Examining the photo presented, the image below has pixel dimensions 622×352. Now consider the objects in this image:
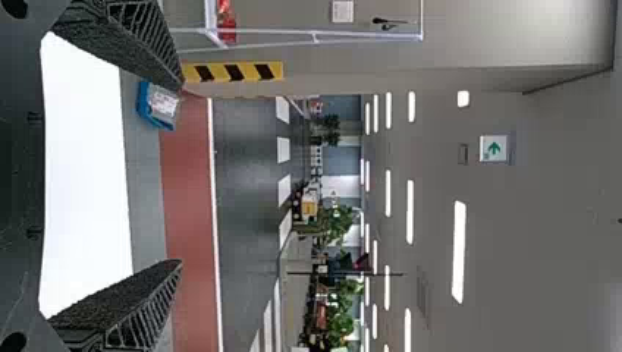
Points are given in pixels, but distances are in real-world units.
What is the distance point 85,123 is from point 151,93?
64.37 inches

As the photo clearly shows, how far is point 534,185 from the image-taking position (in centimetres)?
250.1

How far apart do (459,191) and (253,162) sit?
110.72 inches

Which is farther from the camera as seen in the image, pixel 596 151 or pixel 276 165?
pixel 276 165

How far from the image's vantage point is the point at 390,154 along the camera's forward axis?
8.341 meters

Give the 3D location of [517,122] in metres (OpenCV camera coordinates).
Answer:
(1.783, -0.453, 2.729)

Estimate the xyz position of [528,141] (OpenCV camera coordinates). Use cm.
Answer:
(177.2, -27.0, 256.4)

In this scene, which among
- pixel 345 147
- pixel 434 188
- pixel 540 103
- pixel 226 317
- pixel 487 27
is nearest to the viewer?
pixel 487 27

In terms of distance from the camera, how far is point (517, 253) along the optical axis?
2.748 meters

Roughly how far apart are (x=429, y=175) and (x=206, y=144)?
3759 millimetres

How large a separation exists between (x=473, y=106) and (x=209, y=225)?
122.15 inches

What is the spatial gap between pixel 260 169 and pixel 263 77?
3187 millimetres

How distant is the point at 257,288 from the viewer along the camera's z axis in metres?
4.741

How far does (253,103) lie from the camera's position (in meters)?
4.656

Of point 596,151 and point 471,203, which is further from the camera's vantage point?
point 471,203

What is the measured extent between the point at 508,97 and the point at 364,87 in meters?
1.484

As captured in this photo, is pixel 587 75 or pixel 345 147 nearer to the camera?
pixel 587 75

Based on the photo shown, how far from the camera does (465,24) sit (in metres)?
1.823

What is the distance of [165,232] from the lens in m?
2.092

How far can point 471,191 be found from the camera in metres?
3.624

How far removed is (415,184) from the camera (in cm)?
604.4

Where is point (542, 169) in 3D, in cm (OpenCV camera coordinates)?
(176.6, -4.0, 240.7)

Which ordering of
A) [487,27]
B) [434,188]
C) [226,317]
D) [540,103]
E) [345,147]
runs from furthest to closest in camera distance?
1. [345,147]
2. [434,188]
3. [226,317]
4. [540,103]
5. [487,27]
